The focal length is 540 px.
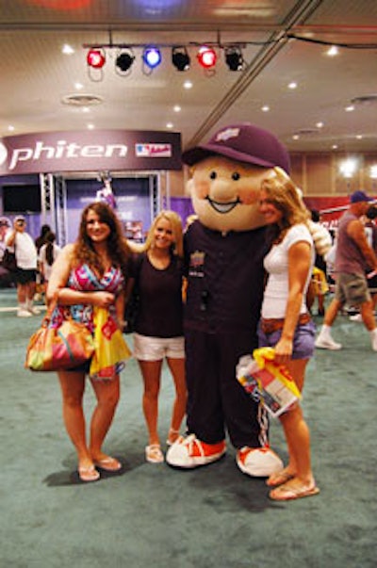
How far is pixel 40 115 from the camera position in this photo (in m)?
10.4

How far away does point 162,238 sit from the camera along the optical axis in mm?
2559

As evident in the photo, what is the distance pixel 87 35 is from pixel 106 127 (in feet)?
17.8

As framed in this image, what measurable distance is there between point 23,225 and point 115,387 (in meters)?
5.42

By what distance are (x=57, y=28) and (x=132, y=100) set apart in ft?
10.7

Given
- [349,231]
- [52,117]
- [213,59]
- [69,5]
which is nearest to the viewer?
[349,231]

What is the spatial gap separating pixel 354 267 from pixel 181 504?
9.76 feet

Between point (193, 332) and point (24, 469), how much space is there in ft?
3.48

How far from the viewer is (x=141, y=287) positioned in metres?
2.58

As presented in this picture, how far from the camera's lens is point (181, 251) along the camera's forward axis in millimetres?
2646

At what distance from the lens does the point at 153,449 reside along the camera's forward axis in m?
2.70

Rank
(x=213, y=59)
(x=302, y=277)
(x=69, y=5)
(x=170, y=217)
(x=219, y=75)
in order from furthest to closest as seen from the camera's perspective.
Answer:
(x=219, y=75) → (x=213, y=59) → (x=69, y=5) → (x=170, y=217) → (x=302, y=277)

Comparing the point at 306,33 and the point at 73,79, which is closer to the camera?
the point at 306,33

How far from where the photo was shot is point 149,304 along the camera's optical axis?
258 centimetres

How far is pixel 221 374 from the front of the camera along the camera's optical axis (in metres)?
2.55

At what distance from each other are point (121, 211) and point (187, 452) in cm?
914

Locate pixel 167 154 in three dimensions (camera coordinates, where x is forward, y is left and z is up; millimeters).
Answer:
(8844, 349, 2141)

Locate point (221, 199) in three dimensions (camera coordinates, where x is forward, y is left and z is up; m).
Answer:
(2.45, -0.15, 0.39)

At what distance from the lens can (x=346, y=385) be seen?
384cm

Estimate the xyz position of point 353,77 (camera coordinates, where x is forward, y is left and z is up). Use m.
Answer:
(8.38, -2.58, 3.22)

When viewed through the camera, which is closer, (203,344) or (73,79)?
(203,344)

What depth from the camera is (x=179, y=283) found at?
8.58 feet
